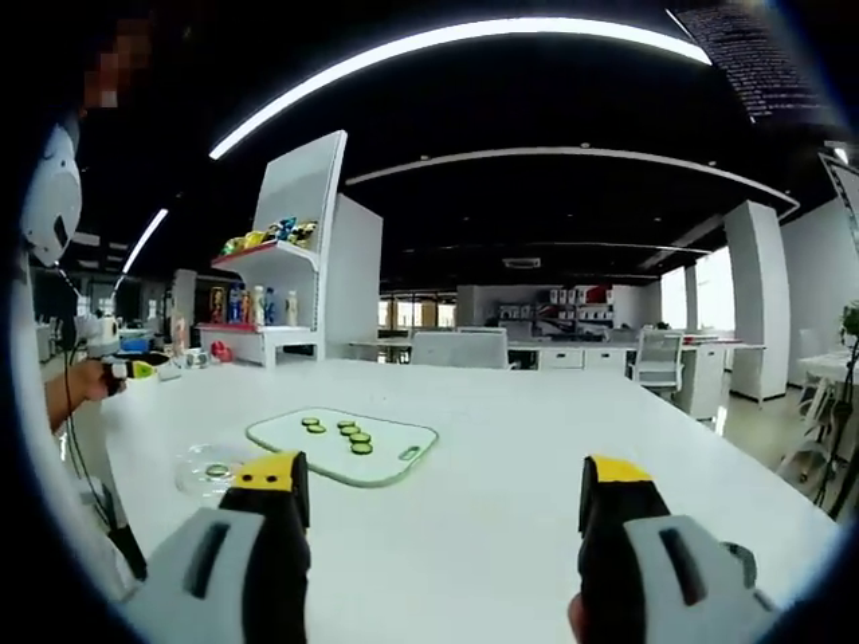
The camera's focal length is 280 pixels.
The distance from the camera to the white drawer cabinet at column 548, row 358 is 2332mm.
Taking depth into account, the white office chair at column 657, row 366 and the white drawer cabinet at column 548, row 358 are 1043mm apart.
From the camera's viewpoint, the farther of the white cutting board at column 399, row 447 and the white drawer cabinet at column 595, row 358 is the white drawer cabinet.
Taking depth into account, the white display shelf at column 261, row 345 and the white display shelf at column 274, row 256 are 443mm apart.
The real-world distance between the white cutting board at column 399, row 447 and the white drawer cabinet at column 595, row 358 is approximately 2269mm.
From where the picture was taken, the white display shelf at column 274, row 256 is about 1139mm away.
